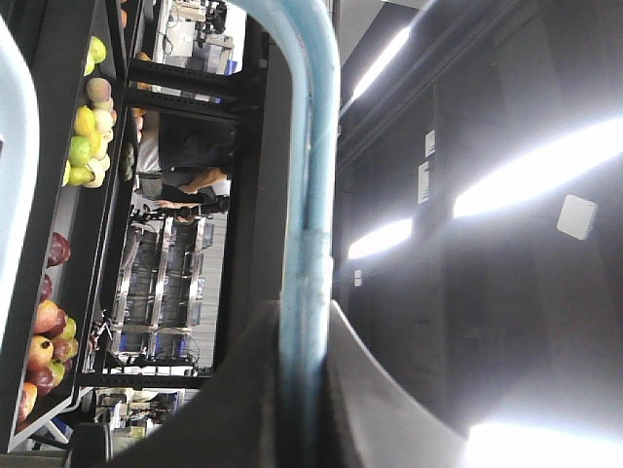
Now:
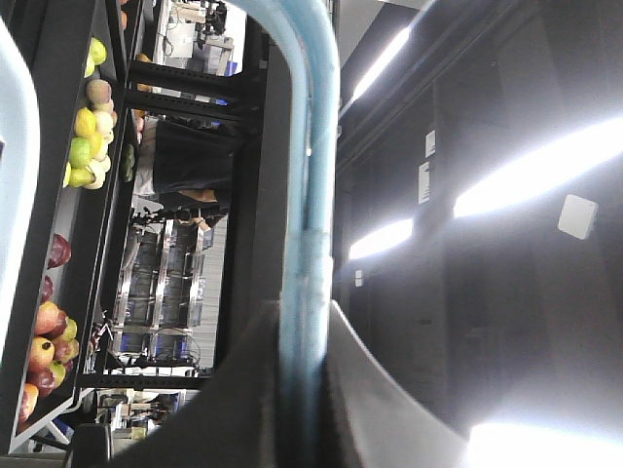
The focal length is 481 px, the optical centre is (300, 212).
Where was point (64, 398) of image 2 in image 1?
[63, 397]
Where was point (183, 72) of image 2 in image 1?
[183, 71]
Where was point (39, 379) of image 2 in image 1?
[38, 378]
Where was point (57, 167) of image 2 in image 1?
[57, 165]
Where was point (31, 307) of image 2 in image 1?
[30, 305]
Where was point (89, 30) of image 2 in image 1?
[88, 29]
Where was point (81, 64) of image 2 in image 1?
[81, 63]
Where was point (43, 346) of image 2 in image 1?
[42, 345]
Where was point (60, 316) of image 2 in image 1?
[59, 315]
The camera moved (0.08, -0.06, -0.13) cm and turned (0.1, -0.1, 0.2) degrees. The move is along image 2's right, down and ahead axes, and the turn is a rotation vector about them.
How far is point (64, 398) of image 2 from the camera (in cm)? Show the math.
In image 1: (63, 397)
Lens distortion: small
Without the rotation = (63, 397) rotated by (-0.1, 0.1, -0.2) degrees = (65, 399)
Disparity in x = 65 − 64 = 1 px, too small to triangulate
Depth by eye ≈ 137.1 cm
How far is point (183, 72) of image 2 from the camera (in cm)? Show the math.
In image 1: (183, 71)
Lens distortion: small
Without the rotation = (183, 71) rotated by (-0.1, 0.1, -0.2) degrees = (183, 72)
Disparity in x = 183 − 183 = 0 px, too small to triangulate
Depth by eye ≈ 189.1 cm
